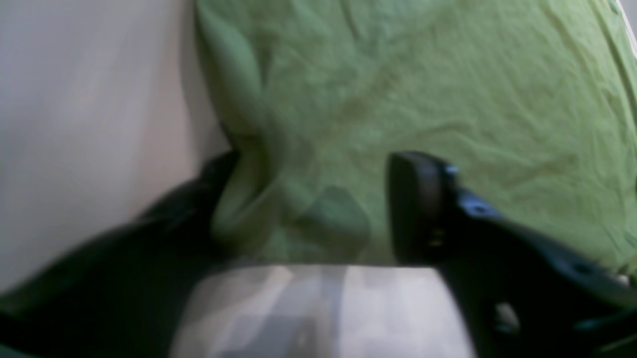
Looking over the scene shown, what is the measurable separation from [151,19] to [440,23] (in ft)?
0.590

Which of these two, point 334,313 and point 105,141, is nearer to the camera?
point 105,141

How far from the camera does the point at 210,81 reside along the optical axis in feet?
0.383

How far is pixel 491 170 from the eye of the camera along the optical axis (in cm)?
18.7

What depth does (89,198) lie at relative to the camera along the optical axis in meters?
0.093

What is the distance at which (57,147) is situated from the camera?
0.303 ft

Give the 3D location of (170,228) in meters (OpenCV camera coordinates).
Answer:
(-0.039, 0.012, 0.069)

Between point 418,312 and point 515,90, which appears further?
point 515,90

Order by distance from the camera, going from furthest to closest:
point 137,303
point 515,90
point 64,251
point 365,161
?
point 515,90
point 365,161
point 64,251
point 137,303

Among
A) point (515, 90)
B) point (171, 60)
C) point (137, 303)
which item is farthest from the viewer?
point (515, 90)

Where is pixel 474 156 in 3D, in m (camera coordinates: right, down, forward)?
(0.102, -0.017, 0.183)

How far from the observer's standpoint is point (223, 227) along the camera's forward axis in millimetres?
93

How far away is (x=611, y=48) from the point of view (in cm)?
29.2

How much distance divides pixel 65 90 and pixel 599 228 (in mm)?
354

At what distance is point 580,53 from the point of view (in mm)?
258

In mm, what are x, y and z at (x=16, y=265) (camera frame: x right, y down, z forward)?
(-97, 26, 83)

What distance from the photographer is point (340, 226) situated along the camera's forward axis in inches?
5.14

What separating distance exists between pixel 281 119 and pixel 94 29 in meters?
0.079

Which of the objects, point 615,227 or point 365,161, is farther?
point 615,227

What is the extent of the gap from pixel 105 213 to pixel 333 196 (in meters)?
0.091

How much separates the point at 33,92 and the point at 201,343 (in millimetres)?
109

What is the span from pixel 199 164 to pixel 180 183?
0.010 meters

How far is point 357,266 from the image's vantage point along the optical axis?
138mm
